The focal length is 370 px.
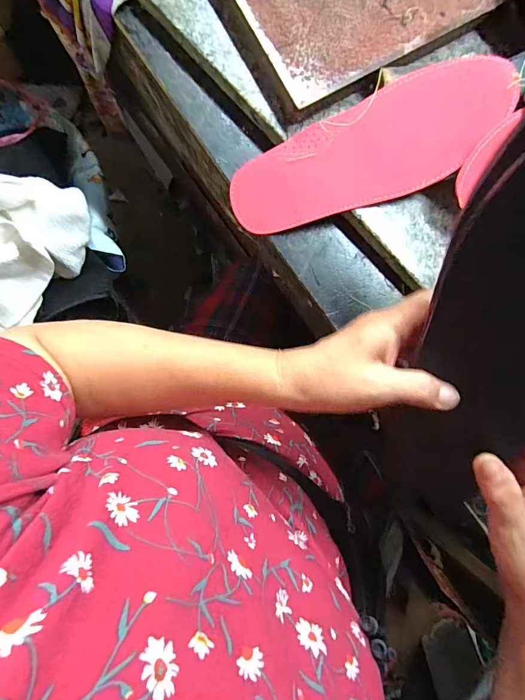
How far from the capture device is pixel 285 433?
1.381 feet

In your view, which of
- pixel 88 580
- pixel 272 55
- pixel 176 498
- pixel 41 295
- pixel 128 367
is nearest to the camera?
pixel 88 580

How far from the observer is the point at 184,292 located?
107.7 centimetres

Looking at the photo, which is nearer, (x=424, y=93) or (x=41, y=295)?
(x=424, y=93)

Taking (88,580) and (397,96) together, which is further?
(397,96)

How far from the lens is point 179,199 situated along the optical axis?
1.045m

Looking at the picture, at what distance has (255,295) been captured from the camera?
561mm

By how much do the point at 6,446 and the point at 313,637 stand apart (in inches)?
7.98

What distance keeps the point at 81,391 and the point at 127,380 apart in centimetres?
3.5

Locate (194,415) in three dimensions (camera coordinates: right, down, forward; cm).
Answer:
(-7.2, 6.8, 39.2)

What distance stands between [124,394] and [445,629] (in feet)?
2.904

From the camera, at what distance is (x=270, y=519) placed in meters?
0.272

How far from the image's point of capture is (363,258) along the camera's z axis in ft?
1.177

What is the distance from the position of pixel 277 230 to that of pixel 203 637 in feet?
0.988

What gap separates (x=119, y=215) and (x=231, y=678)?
3.538 feet

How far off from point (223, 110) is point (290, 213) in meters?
0.118

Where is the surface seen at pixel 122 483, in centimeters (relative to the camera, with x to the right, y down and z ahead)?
(-7.7, 7.3, 20.5)

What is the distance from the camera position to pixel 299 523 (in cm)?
31.2

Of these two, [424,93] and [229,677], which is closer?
[229,677]

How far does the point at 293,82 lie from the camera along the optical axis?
312 millimetres

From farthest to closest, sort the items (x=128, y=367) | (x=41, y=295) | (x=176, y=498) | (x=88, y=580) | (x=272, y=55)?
(x=41, y=295) > (x=272, y=55) > (x=128, y=367) > (x=176, y=498) > (x=88, y=580)

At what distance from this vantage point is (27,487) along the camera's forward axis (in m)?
0.166

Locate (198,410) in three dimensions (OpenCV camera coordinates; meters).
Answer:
(-0.069, 0.065, 0.400)
